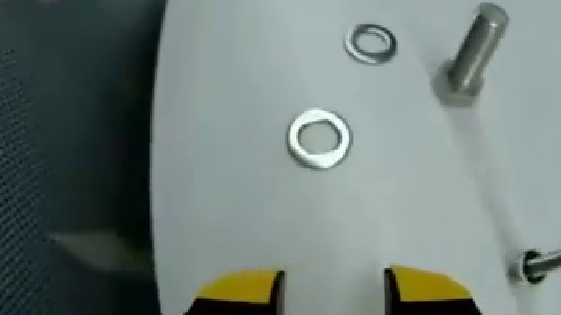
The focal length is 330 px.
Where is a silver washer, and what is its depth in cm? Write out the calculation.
Location: (326, 160)
Opposite edges: (297, 117), (340, 160)
Apparent size = sqrt((340 - 297)^2 + (160 - 117)^2) = 61 px
Actual size ≈ 3.6 cm
Distance from the camera = focal length * actual size / apparent size = 330 * 3.6 / 61 = 19.5 cm
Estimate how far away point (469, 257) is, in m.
0.15
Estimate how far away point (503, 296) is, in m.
0.14
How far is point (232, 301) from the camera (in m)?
0.08
